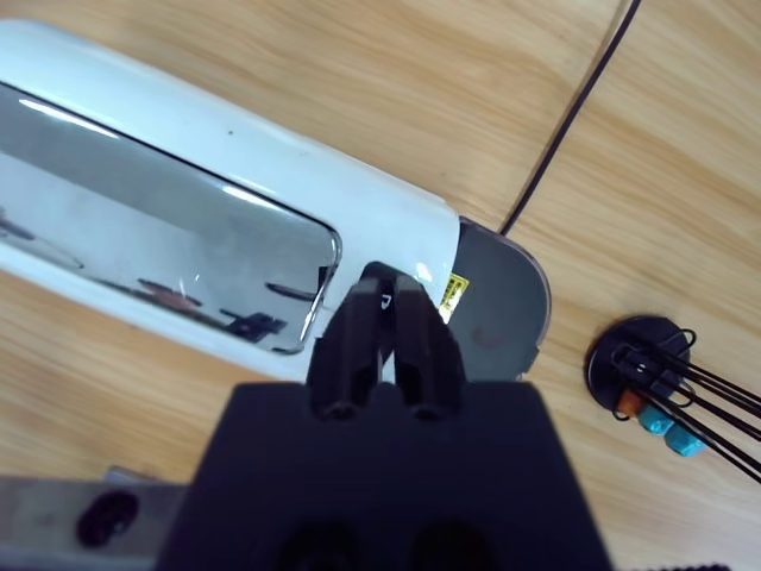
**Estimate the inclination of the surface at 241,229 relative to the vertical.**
84 degrees

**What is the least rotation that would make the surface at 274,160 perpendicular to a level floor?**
50 degrees

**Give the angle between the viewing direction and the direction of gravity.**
11 degrees

